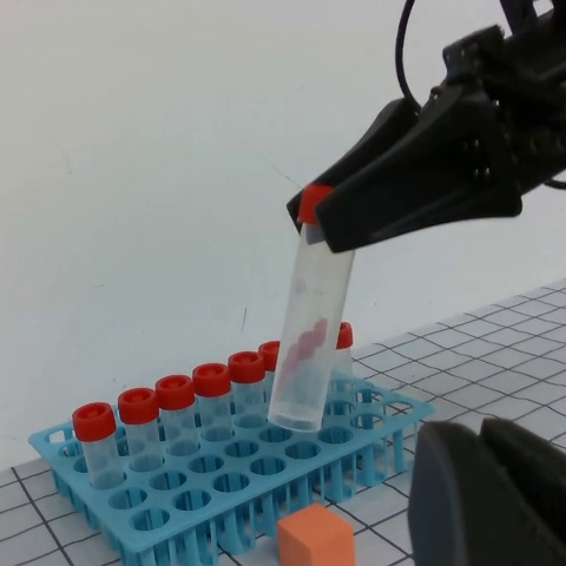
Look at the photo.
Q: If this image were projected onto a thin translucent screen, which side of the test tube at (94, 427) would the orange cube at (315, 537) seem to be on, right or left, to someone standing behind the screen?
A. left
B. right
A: A
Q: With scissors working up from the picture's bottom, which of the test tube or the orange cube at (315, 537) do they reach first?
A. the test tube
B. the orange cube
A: B
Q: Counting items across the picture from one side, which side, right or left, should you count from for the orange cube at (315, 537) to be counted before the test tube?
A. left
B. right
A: B
